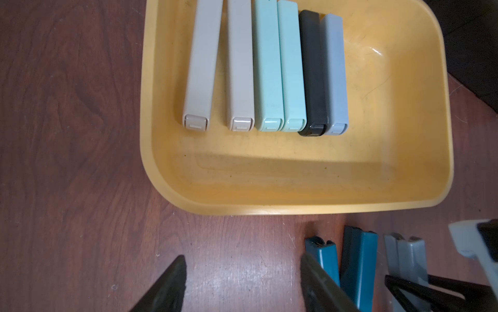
> If the end effector should aim straight at the slim mint green plastic bar at column 268, row 98, what in-plane move is needed?
2.5 centimeters to the right, 5.6 centimeters up.
> Along the viewing direction, how far away is the slim mint green plastic bar at column 268, row 98?
19.3 centimeters.
> how far is the storage box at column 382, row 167 in front of gripper along the direction its pointing
17.7 centimeters.
> left or right for the storage box
Right.
